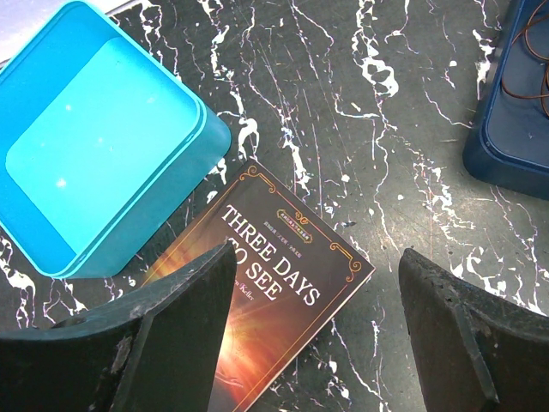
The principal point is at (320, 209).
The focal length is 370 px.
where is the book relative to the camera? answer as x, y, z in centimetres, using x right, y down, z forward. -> (-1.3, 4.9, 29.7)
